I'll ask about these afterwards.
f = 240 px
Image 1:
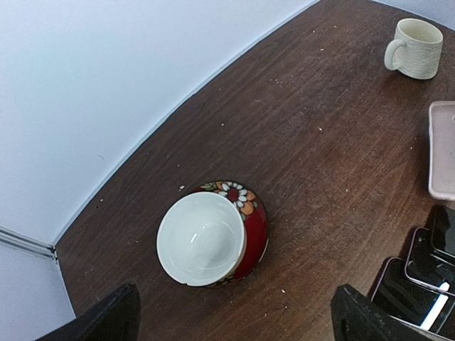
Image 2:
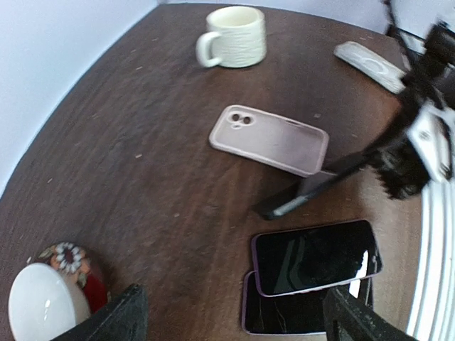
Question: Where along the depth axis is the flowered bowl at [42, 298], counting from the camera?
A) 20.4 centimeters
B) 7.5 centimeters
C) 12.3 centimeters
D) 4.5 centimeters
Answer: A

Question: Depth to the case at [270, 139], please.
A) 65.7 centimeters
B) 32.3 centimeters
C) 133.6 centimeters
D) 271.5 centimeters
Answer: B

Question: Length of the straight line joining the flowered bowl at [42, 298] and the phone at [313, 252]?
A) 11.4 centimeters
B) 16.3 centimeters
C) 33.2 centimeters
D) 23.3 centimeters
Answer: C

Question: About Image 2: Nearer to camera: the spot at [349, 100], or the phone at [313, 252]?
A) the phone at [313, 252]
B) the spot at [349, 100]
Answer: A

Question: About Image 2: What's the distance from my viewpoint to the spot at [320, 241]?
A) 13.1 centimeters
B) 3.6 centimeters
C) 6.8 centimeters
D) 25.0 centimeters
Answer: D

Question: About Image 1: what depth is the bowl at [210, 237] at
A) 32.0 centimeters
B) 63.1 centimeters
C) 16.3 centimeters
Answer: A

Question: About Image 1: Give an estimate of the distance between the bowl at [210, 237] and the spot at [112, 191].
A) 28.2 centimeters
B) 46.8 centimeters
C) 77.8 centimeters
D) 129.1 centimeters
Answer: A

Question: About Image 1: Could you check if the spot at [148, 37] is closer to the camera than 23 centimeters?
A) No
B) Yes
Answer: A

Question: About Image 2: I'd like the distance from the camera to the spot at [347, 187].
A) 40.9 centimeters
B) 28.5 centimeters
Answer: B

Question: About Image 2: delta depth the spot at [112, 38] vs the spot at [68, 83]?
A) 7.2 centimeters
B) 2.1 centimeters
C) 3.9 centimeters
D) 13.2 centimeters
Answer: A

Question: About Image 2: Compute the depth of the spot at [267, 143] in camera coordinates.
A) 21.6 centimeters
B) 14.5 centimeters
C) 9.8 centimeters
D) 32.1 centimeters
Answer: D

